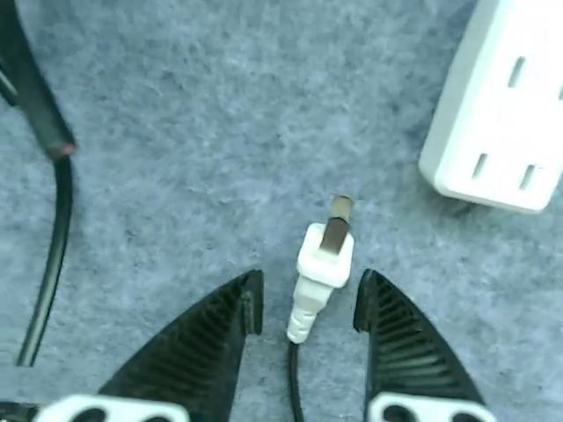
Seen from the camera, point x=476, y=229 lies at a depth of 12.0cm.
Measured from the camera, the outlet block located at x=497, y=115 is 9.1cm away.
The image puts point x=531, y=186 at a depth of 9.7cm.
Looking through the camera, point x=90, y=247 is about 13.7cm away.
In camera coordinates, point x=514, y=275 has a depth of 12.2cm.
The estimated distance from point x=514, y=275 to the outlet block located at x=497, y=115 is 5.6cm.
For point x=464, y=108 versus point x=243, y=203, closer to the camera is point x=464, y=108.
